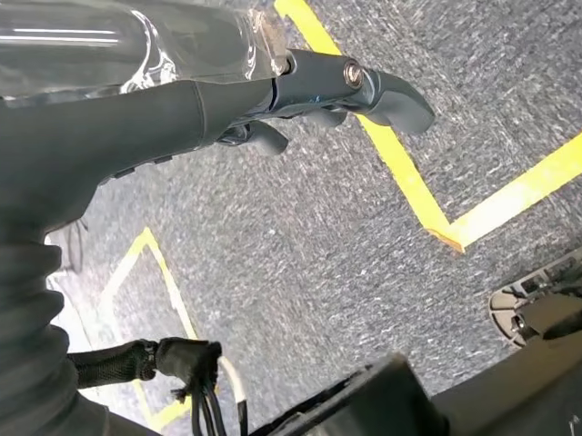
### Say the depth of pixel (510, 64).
~501 mm.

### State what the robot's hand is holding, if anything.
Nothing visible

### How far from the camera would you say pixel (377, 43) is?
~625 mm.

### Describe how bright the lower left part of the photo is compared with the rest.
Brighter and washed out

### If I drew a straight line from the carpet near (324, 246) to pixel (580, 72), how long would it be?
~477 mm.

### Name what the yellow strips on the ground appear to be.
Yellow floor tape

